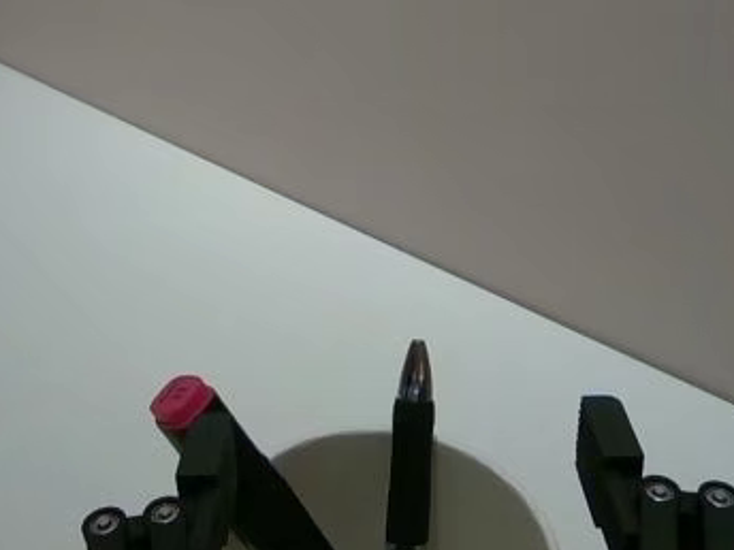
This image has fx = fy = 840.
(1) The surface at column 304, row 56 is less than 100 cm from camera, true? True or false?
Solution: true
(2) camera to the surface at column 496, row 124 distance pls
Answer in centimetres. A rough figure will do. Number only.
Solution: 44
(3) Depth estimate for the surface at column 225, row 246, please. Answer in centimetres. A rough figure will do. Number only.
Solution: 52
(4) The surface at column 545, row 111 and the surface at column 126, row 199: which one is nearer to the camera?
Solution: surface at column 545, row 111
